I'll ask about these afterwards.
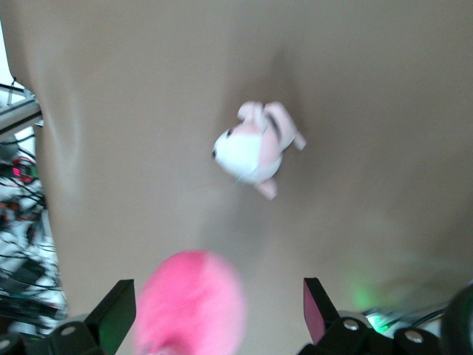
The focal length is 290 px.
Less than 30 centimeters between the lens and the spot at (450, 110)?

No.

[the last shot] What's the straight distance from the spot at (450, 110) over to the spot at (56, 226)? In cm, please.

99.1 centimeters.

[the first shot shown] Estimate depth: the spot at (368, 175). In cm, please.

63.2 centimeters.

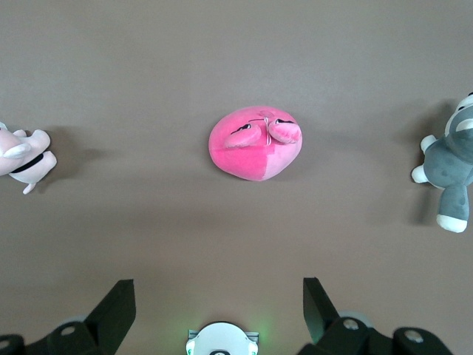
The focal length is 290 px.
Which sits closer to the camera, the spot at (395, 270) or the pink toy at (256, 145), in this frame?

The pink toy at (256, 145).

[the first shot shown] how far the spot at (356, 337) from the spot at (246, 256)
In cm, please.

70.4 centimeters.

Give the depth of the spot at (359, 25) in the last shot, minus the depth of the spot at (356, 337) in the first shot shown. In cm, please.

51.6 centimeters.

